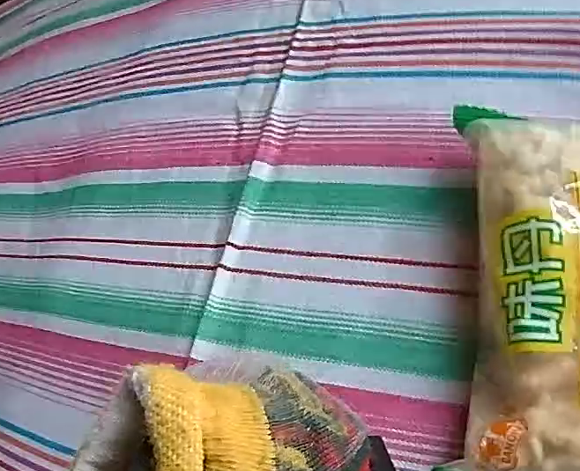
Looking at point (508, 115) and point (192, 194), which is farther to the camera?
point (192, 194)

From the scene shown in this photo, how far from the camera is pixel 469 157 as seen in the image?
6.28 inches

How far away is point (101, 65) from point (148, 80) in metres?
0.05

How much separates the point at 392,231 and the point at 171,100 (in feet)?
0.39

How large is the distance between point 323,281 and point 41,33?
28.4 centimetres

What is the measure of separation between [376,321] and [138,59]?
0.18m

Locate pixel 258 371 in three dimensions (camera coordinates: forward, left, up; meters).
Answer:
(0.108, 0.006, -0.028)

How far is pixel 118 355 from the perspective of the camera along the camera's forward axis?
0.17 m

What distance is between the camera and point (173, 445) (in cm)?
9.3

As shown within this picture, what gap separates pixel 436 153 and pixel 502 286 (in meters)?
0.06

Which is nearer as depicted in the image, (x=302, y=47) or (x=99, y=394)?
(x=99, y=394)

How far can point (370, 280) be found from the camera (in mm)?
154

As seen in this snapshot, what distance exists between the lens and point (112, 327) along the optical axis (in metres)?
0.18

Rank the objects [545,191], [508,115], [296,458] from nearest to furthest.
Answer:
[296,458] < [545,191] < [508,115]

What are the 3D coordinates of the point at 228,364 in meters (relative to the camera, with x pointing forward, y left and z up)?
(0.157, 0.018, -0.038)

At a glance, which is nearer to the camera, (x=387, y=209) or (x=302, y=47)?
(x=387, y=209)

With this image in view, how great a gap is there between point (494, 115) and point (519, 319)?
6.5cm

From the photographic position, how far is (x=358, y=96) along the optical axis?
18.6 cm

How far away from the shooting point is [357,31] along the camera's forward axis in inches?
7.91

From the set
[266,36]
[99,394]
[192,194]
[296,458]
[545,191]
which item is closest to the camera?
[296,458]

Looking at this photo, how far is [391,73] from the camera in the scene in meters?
0.19

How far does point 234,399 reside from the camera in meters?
0.10

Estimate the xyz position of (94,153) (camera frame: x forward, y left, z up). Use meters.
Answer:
(0.230, 0.086, 0.038)
